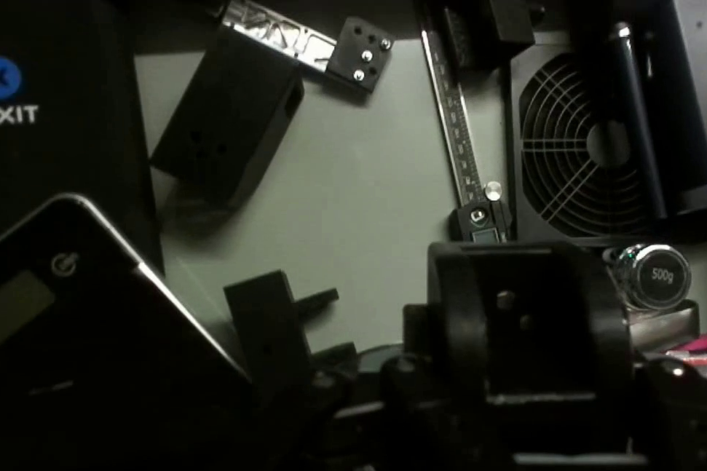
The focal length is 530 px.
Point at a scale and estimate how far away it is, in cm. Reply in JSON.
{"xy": [83, 356], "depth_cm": 26.7}
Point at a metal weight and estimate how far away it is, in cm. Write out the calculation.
Pixel: (659, 279)
Edges: (643, 244), (657, 310)
Span in pixels = √((657 - 643)² + (310 - 244)²) = 67 px
Real span ≈ 3.5 cm
Distance from the camera = focal length × real span / span in pixels = 530 × 3.5 / 67 = 27.7 cm
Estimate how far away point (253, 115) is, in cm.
27.4
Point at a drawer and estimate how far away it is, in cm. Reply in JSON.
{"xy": [357, 189], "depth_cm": 32.2}
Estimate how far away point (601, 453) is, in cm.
13.0
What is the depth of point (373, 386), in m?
0.12
